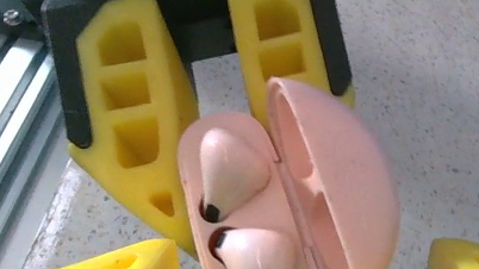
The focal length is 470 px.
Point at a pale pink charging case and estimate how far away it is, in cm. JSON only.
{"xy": [330, 196], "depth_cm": 7.7}
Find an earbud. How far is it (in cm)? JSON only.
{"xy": [259, 257], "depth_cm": 8.3}
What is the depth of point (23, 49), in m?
0.386
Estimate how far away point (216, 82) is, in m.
0.398
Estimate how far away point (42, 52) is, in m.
0.389
